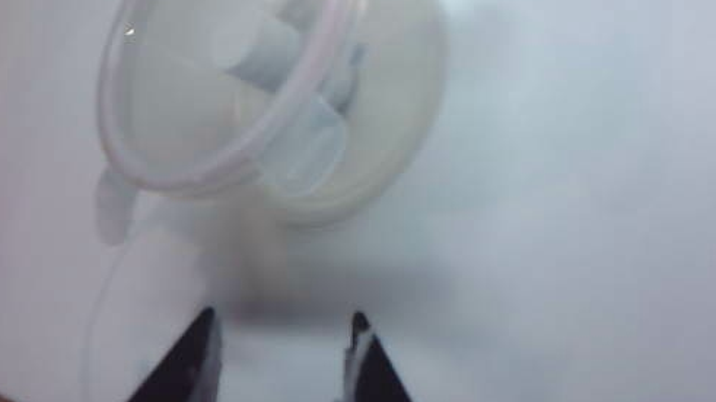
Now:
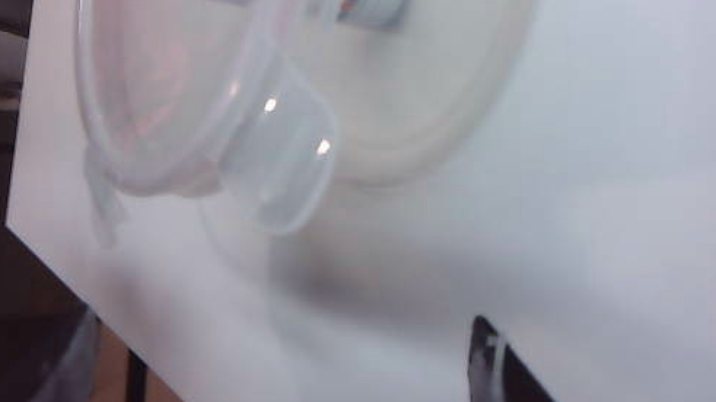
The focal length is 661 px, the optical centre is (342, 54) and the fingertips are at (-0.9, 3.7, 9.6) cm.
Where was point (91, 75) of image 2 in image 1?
[111, 108]
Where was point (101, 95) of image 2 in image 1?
[123, 125]
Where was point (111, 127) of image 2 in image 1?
[134, 150]
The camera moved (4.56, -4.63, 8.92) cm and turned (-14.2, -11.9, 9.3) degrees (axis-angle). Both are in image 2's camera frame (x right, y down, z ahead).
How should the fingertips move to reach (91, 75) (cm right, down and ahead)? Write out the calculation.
Match in image 1: (111, 108)
Lens distortion: small
Corrected for the turn = (111, 108) rotated by (14.2, 11.9, -9.3) degrees = (254, -31)
Shift in x = 254 - 91 = 163 px
Pixels from centre = 254 - 342 = -88 px
Depth = (focal length * move right - pixels from centre * move ahead) / shift = (661 * 4.56 - (-88) * 8.92) / 163 = (3014.16 - (-784.96)) / 163 = 3799.12 / 163 = 23.3 cm
Right of the camera = (x - centre x) * depth / focal length = (91 - 342) * 23.3 / 661 = -8.8 cm
Down from the camera = (y - centre y) * depth / focal length = (75 - 54) * 23.3 / 661 = 0.7 cm
From the fingertips = (right, down, depth) - fingertips = (-8.8, 0.7, 23.3) - (-0.9, 3.7, 9.6) = (-7.9, -3.0, 13.7) cm
Between the fingers? no
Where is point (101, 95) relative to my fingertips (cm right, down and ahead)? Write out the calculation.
Match in image 1: (123, 125)
Lens distortion: small
Corrected for the turn = (123, 125) rotated by (14.2, 11.9, -9.3) degrees = (268, -17)
Shift in x = 268 - 101 = 167 px
Pixels from centre = 268 - 342 = -74 px
Depth = (focal length * move right - pixels from centre * move ahead) / shift = (661 * 4.56 - (-74) * 8.92) / 167 = (3014.16 - (-660.08)) / 167 = 3674.24 / 167 = 22.0 cm
Right of the camera = (x - centre x) * depth / focal length = (101 - 342) * 22.0 / 661 = -8.0 cm
Down from the camera = (y - centre y) * depth / focal length = (95 - 54) * 22.0 / 661 = 1.4 cm
From the fingertips = (right, down, depth) - fingertips = (-8.0, 1.4, 22.0) - (-0.9, 3.7, 9.6) = (-7.1, -2.3, 12.4) cm
Between the fingers? no
